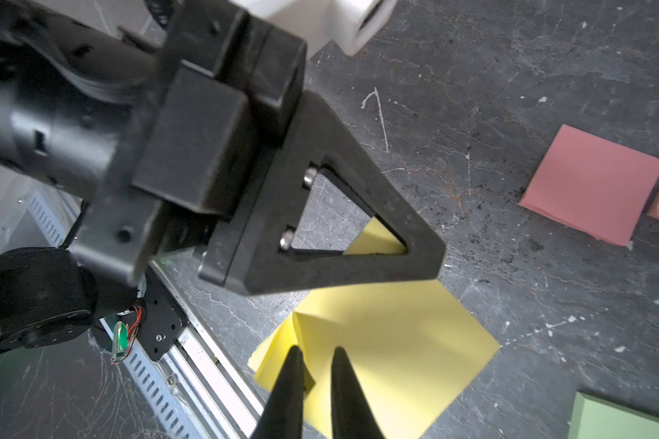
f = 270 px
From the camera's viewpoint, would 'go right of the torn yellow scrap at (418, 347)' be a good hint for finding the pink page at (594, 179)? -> yes
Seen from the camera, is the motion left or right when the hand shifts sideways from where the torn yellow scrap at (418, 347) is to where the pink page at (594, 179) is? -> right
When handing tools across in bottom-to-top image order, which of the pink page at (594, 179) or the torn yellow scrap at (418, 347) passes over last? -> the pink page
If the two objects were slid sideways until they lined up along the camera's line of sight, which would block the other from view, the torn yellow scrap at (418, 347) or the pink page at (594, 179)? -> the torn yellow scrap
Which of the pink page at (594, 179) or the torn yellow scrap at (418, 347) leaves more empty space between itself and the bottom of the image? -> the pink page
